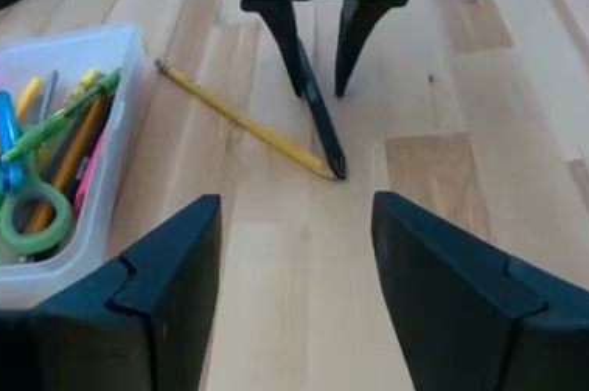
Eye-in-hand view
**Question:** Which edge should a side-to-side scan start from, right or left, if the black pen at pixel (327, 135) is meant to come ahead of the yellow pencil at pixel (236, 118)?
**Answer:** Right

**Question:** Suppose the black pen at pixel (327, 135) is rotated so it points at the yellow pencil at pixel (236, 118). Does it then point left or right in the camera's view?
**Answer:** Left

